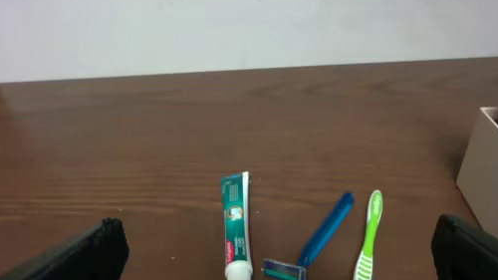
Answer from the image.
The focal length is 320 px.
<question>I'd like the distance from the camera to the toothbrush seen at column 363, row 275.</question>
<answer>25.0 centimeters</answer>
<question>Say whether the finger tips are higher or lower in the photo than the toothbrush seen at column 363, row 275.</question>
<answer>higher</answer>
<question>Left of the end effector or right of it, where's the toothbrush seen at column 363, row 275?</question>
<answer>right</answer>
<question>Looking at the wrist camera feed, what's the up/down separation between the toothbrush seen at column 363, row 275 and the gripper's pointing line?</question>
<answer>14.7 centimeters down</answer>
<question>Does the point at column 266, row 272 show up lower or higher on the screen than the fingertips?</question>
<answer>lower</answer>
